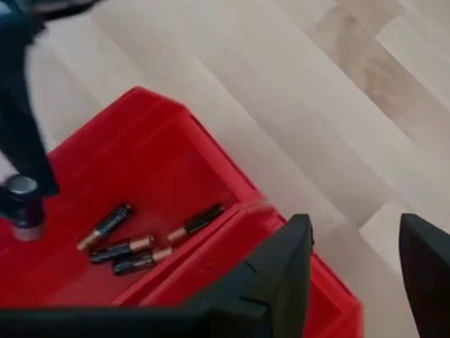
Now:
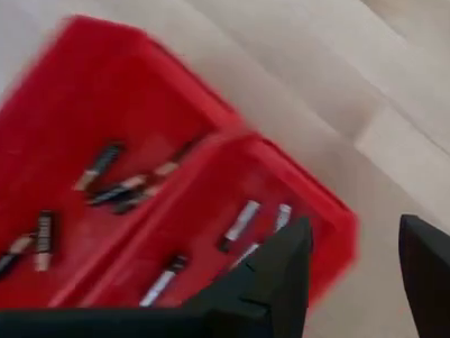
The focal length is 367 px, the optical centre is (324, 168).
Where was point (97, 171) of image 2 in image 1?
[101, 231]
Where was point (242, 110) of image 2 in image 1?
[258, 188]
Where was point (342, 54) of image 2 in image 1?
[356, 148]
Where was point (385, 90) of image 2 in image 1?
[392, 184]
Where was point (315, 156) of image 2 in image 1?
[322, 239]
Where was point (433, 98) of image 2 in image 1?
[436, 196]
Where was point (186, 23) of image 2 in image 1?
[219, 104]
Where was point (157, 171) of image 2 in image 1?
[165, 235]
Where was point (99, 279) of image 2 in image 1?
hidden
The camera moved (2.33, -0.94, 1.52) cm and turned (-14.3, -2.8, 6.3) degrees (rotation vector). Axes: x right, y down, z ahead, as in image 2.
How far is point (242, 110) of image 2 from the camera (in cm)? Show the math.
Match in image 1: (258, 188)
Lens distortion: small
With the camera's turn undone = (258, 188) rotated by (14.3, 2.8, -6.3) degrees = (273, 102)
Disparity in x = 273 - 242 = 31 px
Pixels from centre = 273 - 324 = -51 px
Depth = (focal length * move right - pixels from centre * move ahead) / disparity = (367 * 2.33 - (-51) * 1.52) / 31 = (855.11 - (-77.52)) / 31 = 932.63 / 31 = 30.1 cm
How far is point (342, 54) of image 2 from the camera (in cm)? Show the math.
Match in image 1: (356, 148)
Lens distortion: small
With the camera's turn undone = (356, 148) rotated by (14.3, 2.8, -6.3) degrees = (368, 48)
Disparity in x = 368 - 342 = 26 px
Pixels from centre = 368 - 324 = 44 px
Depth = (focal length * move right - pixels from centre * move ahead) / disparity = (367 * 2.33 - 44 * 1.52) / 26 = (855.11 - 66.88) / 26 = 788.23 / 26 = 30.3 cm
